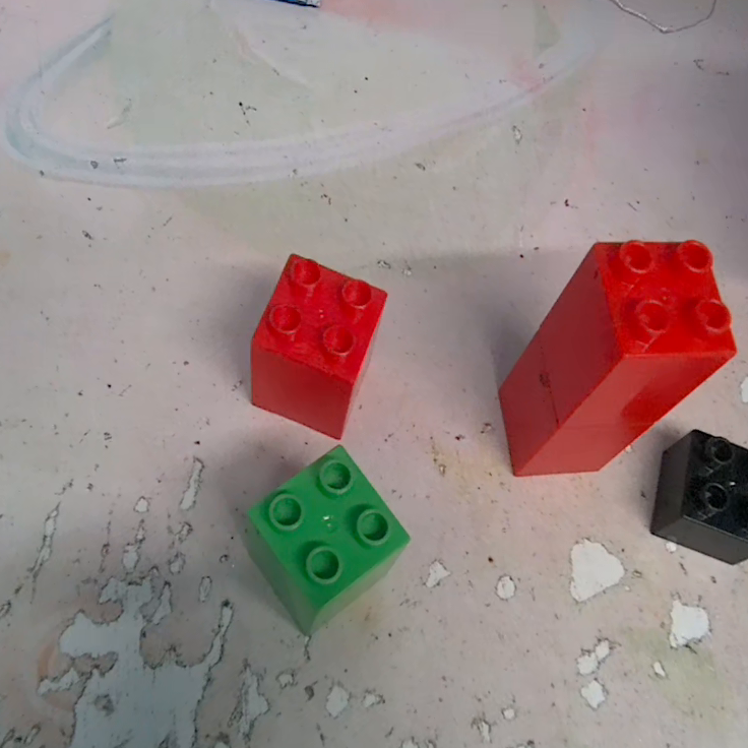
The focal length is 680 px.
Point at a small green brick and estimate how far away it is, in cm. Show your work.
Pixel: (323, 534)
Endpoints: (283, 486), (362, 593)
Size in pixels = √((362 − 283)² + (593 − 486)²) = 133 px
Actual size ≈ 3.3 cm
Depth = focal length × actual size / size in pixels = 680 × 3.3 / 133 = 16.9 cm
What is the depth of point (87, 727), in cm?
19.2
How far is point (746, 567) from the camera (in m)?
0.238
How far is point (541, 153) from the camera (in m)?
0.286
